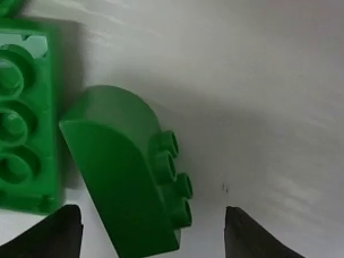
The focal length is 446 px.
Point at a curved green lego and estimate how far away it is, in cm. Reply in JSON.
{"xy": [124, 188], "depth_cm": 12.4}
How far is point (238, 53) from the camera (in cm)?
13.4
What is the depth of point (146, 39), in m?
0.13
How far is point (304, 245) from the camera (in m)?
0.16
